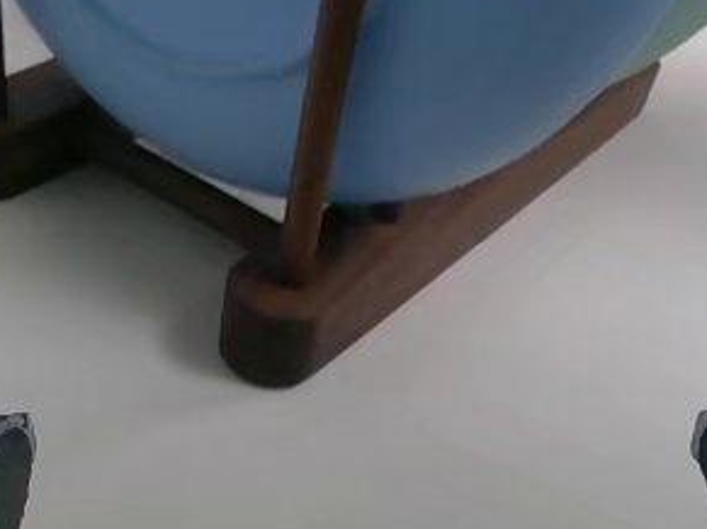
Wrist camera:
Measured in 3D, the distance from the spot at (69,112) to the spot at (358,61) is 10.4 cm.
Looking at the spot at (353,86) and the spot at (445,311), what sits nearer the lens is the spot at (353,86).
The direct distance between the spot at (353,86) and the spot at (445,100) works out to 1.6 cm.
Of the spot at (445,100) and the spot at (69,112), the one sitting further away is the spot at (69,112).
Relative to the camera, the spot at (358,61) sits at a depth of 16.5 cm.
The estimated depth of the spot at (314,406) from the camera is 20.1 cm.
